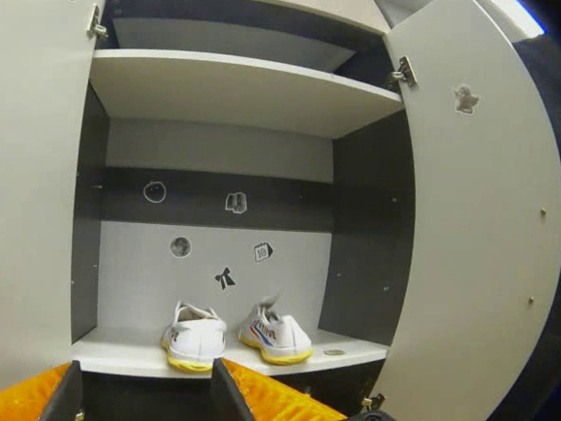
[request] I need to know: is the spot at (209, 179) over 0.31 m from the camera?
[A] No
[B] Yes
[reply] B
